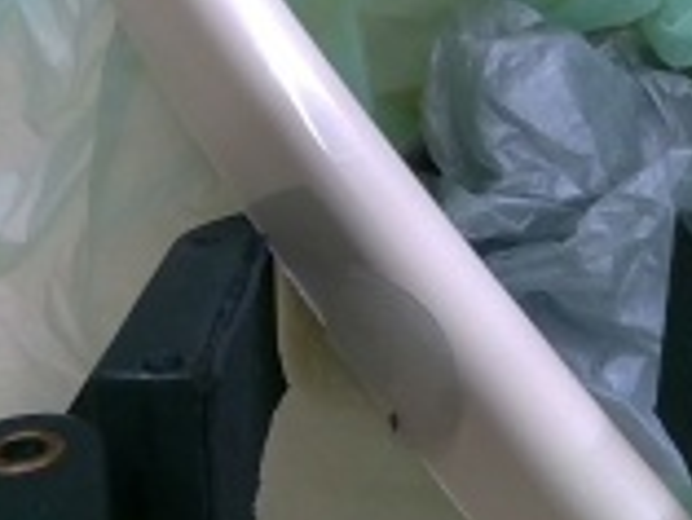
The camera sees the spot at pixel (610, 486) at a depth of 6.8 cm.
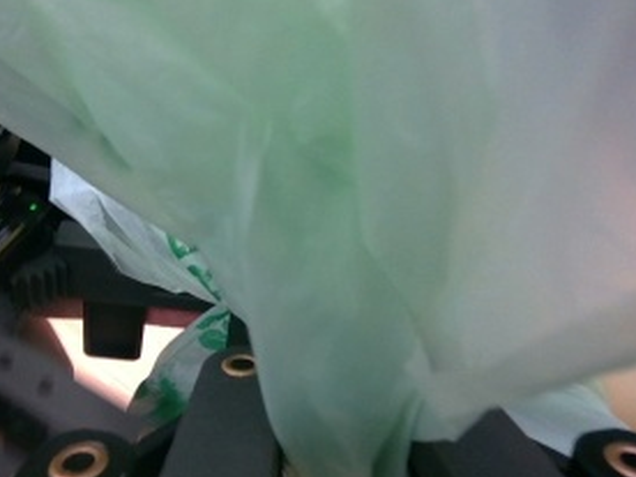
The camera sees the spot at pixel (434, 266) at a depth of 7.8 cm.
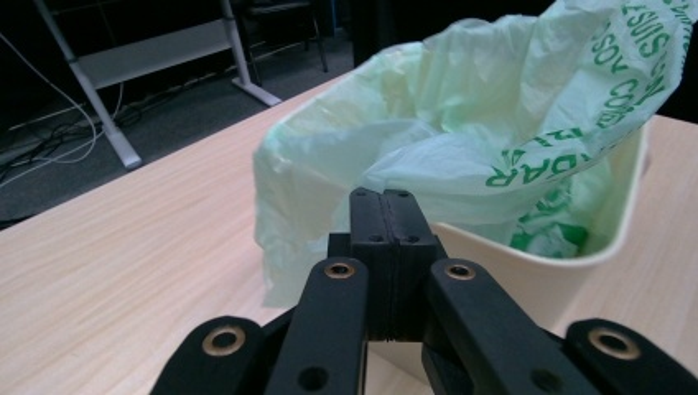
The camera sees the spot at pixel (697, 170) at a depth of 36.1 cm.
